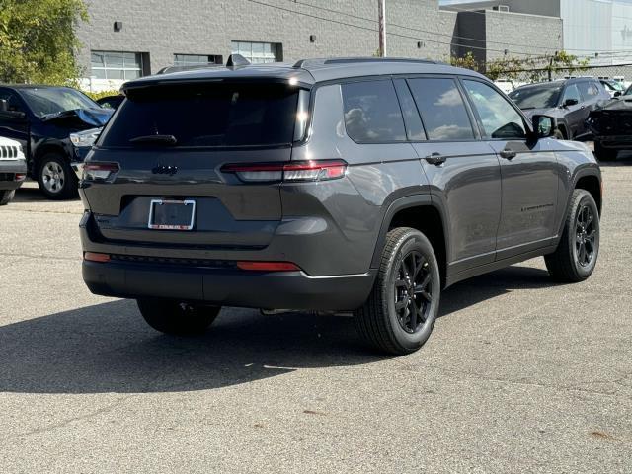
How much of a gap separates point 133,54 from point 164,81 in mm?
43746

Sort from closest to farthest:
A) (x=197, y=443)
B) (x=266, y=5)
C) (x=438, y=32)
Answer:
(x=197, y=443), (x=266, y=5), (x=438, y=32)

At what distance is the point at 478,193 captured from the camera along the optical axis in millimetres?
7211

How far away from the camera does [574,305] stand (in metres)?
7.85

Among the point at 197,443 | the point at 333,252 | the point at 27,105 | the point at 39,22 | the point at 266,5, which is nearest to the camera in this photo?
the point at 197,443

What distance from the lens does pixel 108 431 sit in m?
5.14

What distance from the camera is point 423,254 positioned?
6.59 meters

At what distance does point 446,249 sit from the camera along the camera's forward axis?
6.90 meters

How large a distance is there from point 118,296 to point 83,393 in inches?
29.4

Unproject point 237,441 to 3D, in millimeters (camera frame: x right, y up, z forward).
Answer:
(-361, -941, 4926)

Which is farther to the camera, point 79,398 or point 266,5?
point 266,5

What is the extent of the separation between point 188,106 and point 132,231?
0.80 meters

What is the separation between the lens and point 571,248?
8555 mm

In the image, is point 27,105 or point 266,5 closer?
point 27,105

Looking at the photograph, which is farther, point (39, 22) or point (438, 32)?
point (438, 32)

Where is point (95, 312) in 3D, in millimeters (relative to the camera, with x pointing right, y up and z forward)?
(-1673, -573, 8125)

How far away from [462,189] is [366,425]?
236cm

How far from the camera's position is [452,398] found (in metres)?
5.53

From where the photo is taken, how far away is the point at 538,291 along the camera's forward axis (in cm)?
848

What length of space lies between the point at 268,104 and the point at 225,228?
747 millimetres

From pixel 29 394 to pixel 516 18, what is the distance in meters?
71.9

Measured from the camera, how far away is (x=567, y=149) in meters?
8.54

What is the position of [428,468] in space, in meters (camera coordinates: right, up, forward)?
(0.47, -0.97, 4.50)
